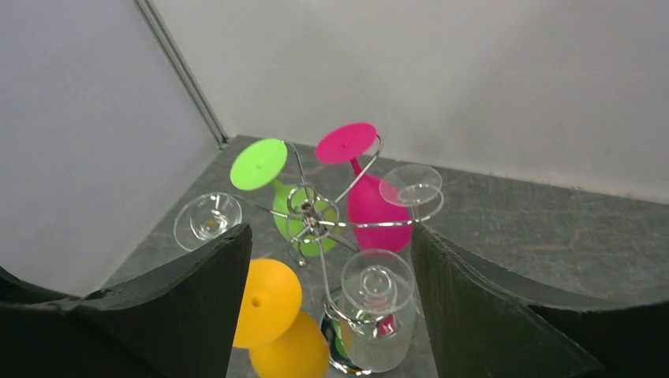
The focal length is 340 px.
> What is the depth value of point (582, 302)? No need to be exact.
6 centimetres.
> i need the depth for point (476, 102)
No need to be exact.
66 centimetres.
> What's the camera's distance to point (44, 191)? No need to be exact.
70 centimetres.
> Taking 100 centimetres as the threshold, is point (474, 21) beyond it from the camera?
Nope.
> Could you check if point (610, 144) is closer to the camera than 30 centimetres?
Nope.
